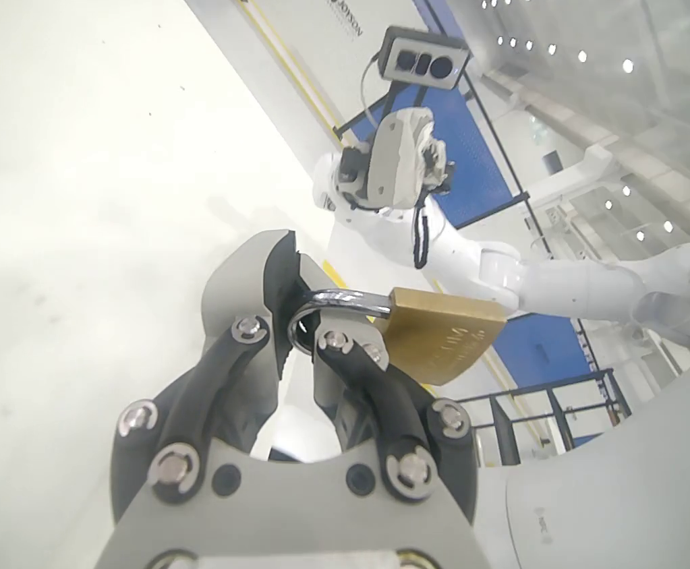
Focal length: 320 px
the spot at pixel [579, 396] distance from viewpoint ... 4.3 meters
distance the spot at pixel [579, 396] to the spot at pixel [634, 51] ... 4.7 meters
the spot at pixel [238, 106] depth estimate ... 0.5 meters
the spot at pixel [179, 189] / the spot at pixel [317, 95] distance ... 2.9 meters
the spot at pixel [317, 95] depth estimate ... 2.7 meters
